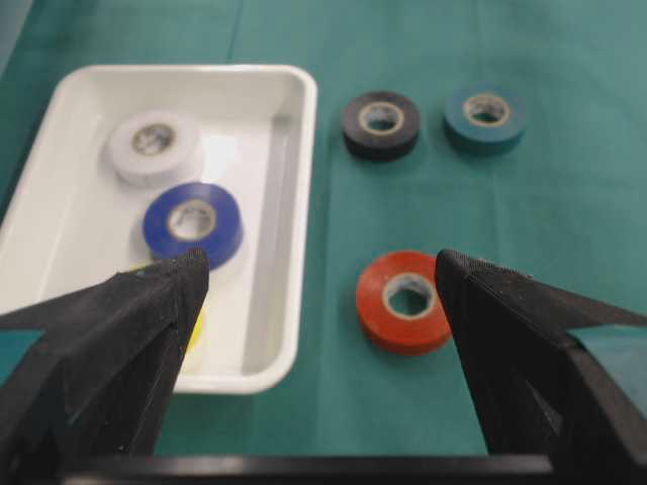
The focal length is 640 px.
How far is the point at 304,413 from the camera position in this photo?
428mm

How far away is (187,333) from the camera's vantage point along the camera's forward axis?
0.497 feet

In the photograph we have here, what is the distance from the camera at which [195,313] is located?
0.16 meters

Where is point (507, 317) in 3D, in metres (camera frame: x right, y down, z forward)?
(0.035, 0.014, 0.116)

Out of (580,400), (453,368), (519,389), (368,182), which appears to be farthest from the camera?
(368,182)

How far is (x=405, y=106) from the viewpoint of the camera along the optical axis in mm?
554

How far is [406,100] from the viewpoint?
21.95 inches

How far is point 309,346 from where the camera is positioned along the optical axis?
1.494ft

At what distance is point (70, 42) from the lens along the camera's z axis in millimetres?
652

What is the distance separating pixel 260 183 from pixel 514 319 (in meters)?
0.44

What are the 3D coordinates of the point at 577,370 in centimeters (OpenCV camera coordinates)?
(3.7, 1.9, 9.0)

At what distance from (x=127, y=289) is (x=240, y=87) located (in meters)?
0.46

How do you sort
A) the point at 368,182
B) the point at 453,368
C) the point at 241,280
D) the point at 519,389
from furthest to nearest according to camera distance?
the point at 368,182 > the point at 241,280 > the point at 453,368 > the point at 519,389

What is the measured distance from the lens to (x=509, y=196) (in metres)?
0.52

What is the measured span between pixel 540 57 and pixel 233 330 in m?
0.39

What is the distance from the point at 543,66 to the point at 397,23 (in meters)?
0.15

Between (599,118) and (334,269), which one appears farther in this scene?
(599,118)

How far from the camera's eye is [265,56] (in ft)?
2.06

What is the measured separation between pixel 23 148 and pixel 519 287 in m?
0.55

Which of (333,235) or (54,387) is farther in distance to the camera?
(333,235)

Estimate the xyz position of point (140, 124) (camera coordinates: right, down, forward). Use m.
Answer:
(-0.152, -0.098, 0.557)

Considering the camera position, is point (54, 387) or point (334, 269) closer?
point (54, 387)

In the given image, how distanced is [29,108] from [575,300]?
0.59 m
